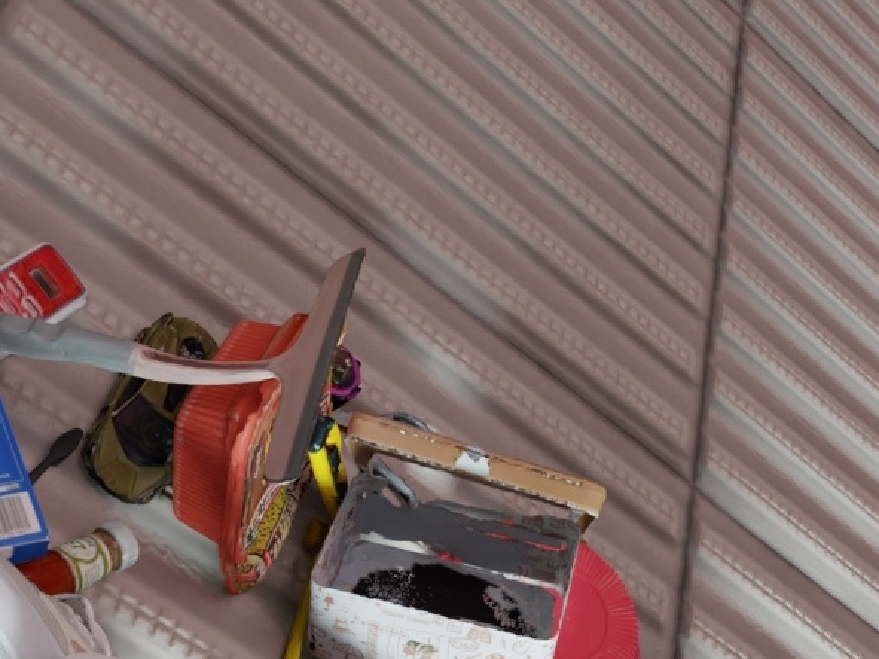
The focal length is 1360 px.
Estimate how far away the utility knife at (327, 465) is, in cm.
100.3
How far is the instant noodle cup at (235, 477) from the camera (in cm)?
95.8
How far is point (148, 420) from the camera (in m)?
0.961
